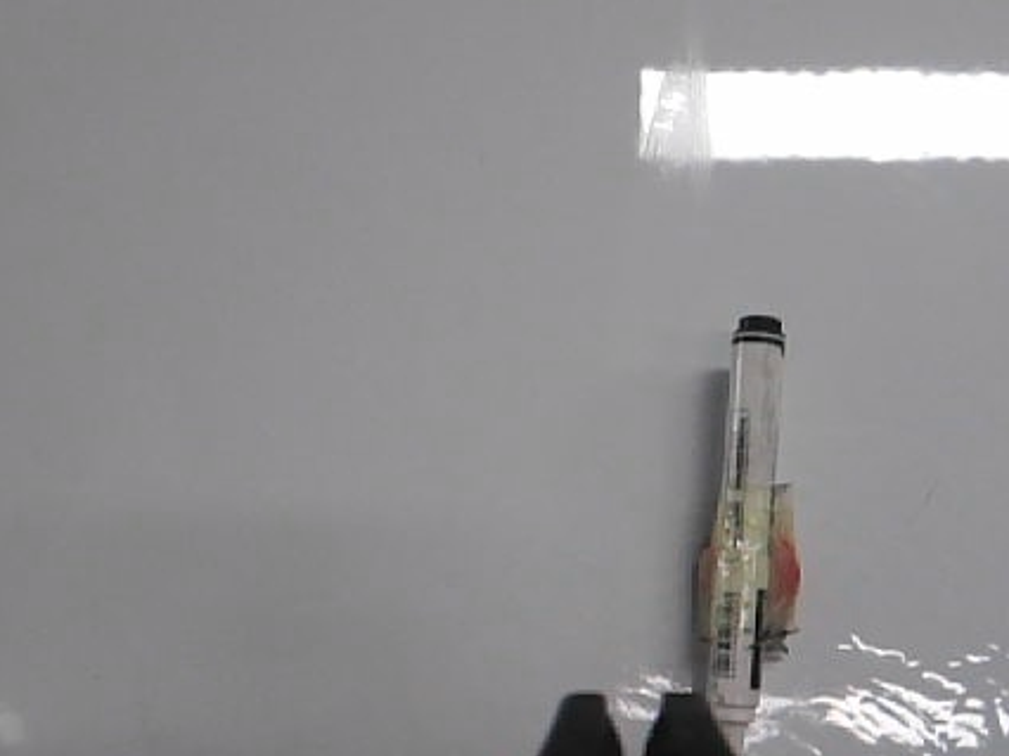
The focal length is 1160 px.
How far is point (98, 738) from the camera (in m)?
0.331
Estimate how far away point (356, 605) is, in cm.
34.1
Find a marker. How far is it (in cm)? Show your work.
Location: (747, 517)
Edge pixels: (747, 316), (747, 728)
Apparent span = 728 - 316 = 412 px
True span: about 11.5 cm
Depth = focal length * true span / apparent span = 1160 * 11.5 / 412 = 32.4 cm
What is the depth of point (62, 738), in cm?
33.0
